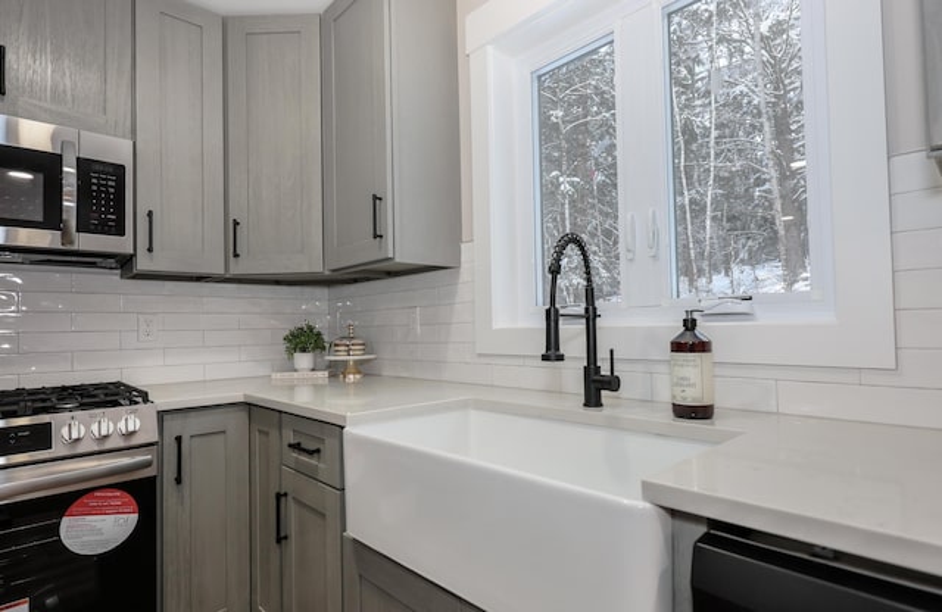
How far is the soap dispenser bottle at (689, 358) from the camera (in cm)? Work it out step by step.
Opposite edges: (690, 310), (693, 419)
Real span ≈ 25.6 cm
Apparent span = sqrt((693 - 690)^2 + (419 - 310)^2) = 109 px
Focal length ≈ 510 px
Depth = focal length * real span / apparent span = 510 * 25.6 / 109 = 119.8 cm
